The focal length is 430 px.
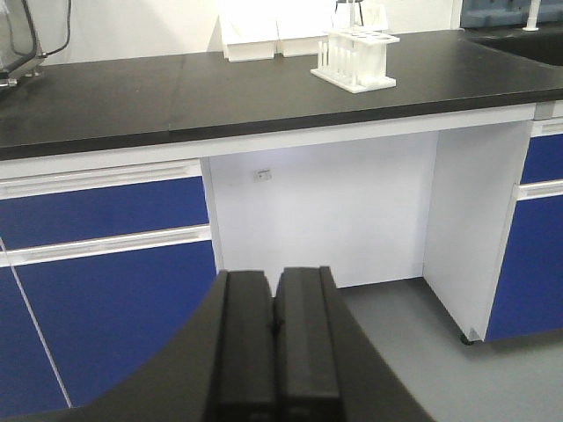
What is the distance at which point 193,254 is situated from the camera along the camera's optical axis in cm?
89.6

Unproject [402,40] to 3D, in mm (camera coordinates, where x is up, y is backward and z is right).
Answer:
(467, -1342, 401)

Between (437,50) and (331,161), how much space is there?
0.408 metres

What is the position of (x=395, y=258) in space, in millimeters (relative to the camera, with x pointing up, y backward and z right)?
(-222, -1442, 409)

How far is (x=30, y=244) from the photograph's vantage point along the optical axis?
33.14 inches

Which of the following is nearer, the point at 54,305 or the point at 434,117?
the point at 434,117

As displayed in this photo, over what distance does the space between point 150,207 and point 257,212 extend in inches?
19.21

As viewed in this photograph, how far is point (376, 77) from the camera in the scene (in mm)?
905

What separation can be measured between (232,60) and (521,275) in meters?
0.932

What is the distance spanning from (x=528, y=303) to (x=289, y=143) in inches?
30.38

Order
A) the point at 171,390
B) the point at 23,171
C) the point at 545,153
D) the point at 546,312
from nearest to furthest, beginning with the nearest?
the point at 171,390 < the point at 23,171 < the point at 545,153 < the point at 546,312

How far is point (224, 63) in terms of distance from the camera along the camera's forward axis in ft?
3.983

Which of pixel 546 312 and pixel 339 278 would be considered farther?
pixel 339 278

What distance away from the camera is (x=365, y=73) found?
35.40 inches

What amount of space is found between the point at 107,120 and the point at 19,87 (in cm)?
45.7

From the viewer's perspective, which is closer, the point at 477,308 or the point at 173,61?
the point at 477,308

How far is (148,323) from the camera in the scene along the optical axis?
960 mm

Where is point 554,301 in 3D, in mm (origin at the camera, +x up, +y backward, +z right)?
(-275, -1102, 713)

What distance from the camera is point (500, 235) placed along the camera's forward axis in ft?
3.329

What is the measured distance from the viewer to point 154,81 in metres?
1.078

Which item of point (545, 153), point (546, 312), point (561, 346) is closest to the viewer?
point (545, 153)

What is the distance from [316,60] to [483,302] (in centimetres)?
77.6

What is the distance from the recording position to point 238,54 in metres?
1.224
